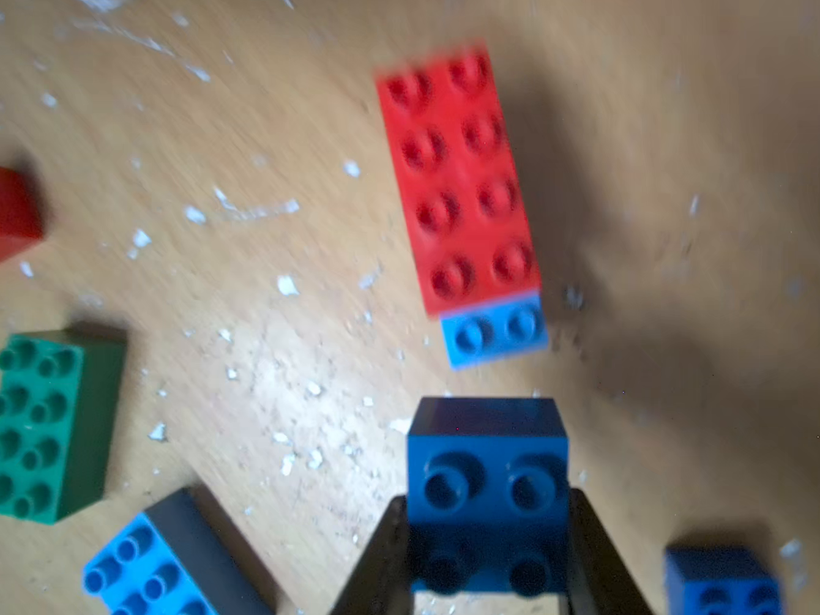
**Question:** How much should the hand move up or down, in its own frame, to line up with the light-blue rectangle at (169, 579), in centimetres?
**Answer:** Go 7.0 centimetres down.

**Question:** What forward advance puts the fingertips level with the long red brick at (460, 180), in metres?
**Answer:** Still 0.046 metres.

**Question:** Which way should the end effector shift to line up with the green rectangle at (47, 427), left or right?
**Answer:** I'd say left.

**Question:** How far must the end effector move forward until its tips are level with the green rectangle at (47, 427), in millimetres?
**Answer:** 55 millimetres.

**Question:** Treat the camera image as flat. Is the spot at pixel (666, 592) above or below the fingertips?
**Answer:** The spot at pixel (666, 592) appears below the fingertips in the camera image.

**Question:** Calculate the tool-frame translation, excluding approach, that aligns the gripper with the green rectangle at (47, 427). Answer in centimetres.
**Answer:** It's 16.4 centimetres left and 3.0 centimetres down.

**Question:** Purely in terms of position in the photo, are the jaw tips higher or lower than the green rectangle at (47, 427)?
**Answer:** In the photo, the jaw tips appear lower than the green rectangle at (47, 427).

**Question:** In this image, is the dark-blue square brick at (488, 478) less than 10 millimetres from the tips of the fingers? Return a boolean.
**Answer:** False

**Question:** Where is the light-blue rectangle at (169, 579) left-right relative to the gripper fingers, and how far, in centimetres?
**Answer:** From here, 11.0 centimetres left.

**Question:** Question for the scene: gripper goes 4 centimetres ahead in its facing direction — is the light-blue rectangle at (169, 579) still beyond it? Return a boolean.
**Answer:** False

